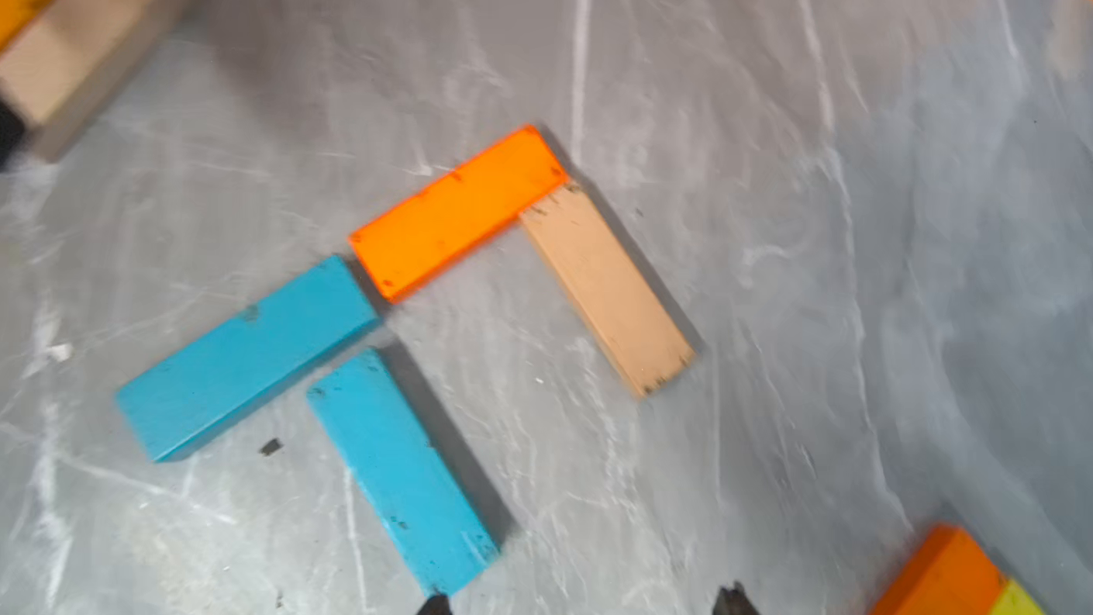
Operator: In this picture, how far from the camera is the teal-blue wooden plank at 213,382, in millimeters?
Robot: 191 millimeters
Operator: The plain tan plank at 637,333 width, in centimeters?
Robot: 3.0 centimeters
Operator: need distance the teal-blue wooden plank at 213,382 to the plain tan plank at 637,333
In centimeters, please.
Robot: 16.1 centimeters
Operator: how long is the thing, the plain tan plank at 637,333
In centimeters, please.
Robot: 8.8 centimeters
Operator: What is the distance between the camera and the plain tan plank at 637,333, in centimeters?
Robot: 21.6 centimeters
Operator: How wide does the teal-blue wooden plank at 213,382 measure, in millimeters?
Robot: 31 millimeters
